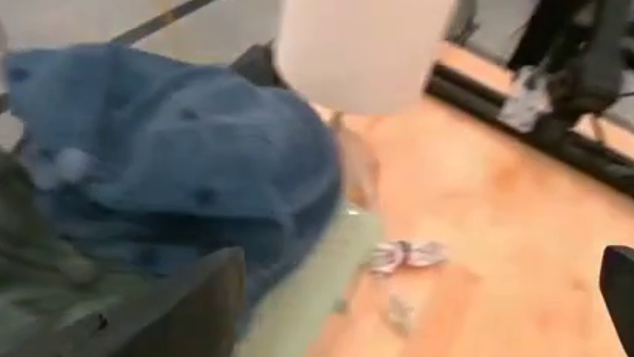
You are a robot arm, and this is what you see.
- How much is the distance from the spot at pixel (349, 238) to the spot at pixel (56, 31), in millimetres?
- Approximately 2064 millimetres
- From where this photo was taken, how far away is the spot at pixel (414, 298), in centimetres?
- Approximately 55.4 centimetres
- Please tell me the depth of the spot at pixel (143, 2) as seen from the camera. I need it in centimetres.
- Approximately 232.3 centimetres
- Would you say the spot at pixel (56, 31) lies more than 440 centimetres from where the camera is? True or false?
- False
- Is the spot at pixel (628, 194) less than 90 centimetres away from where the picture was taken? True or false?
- True
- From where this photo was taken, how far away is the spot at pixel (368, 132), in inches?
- Approximately 29.0 inches
